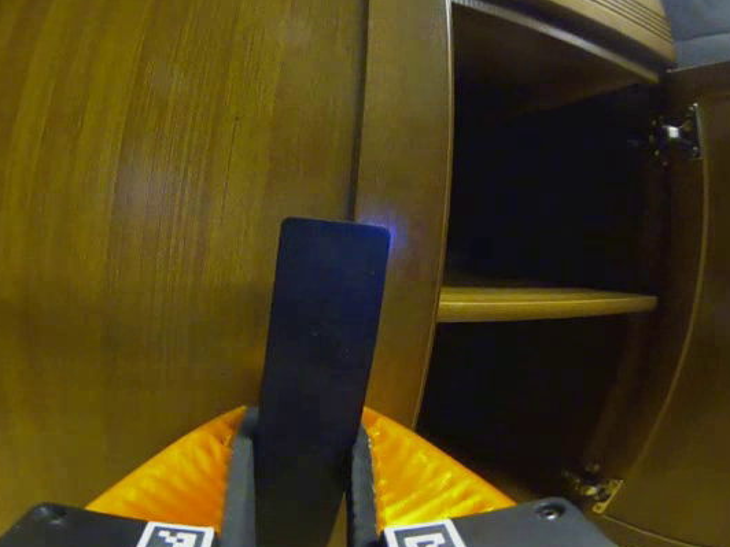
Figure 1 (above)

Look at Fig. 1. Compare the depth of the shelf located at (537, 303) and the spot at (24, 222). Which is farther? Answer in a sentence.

That would be the shelf located at (537, 303).

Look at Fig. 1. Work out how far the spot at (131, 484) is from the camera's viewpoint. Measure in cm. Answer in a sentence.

It's roughly 9.1 cm from the lens.

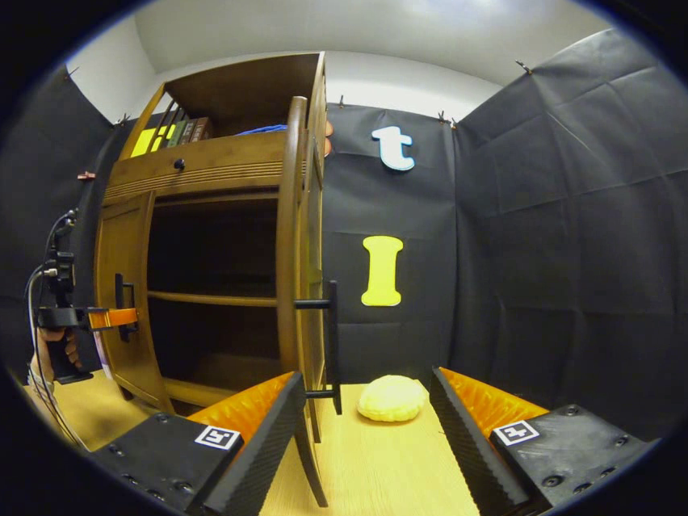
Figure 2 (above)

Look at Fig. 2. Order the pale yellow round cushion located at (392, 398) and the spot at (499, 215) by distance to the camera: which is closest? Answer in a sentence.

The nearer one is the pale yellow round cushion located at (392, 398).

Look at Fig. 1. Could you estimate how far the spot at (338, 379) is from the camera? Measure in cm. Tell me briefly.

13.0 cm, roughly.

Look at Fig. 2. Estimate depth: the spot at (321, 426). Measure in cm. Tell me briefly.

52.0 cm from the camera.

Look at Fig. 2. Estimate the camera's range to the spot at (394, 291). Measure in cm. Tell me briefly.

Approximately 103.5 cm.

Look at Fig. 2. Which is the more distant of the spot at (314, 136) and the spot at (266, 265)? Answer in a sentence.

The farther one is the spot at (266, 265).

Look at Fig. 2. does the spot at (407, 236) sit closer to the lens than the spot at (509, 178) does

Nope

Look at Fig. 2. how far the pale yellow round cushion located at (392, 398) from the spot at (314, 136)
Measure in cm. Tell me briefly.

Just about 71.2 cm.

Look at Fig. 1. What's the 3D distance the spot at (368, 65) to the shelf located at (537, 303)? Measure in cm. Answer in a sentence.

I'd say 23.0 cm.

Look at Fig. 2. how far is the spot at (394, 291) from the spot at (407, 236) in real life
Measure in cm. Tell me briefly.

About 27.0 cm apart.

